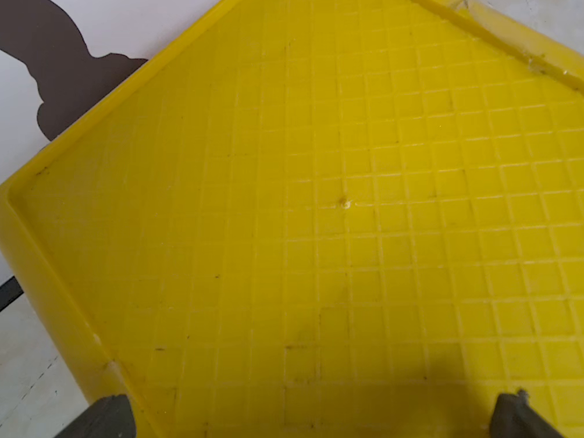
range the surface at (x=280, y=250) to the surface at (x=442, y=136) (mm):
63
the surface at (x=570, y=85) distance from viewpoint (mm):
125
camera depth of the surface at (x=556, y=116) (mm):
122
camera range to the surface at (x=280, y=250) (mm):
121
range the surface at (x=570, y=85) to the surface at (x=556, y=116) (mm):
13
the surface at (x=442, y=136) z distance from camera (mm):
126
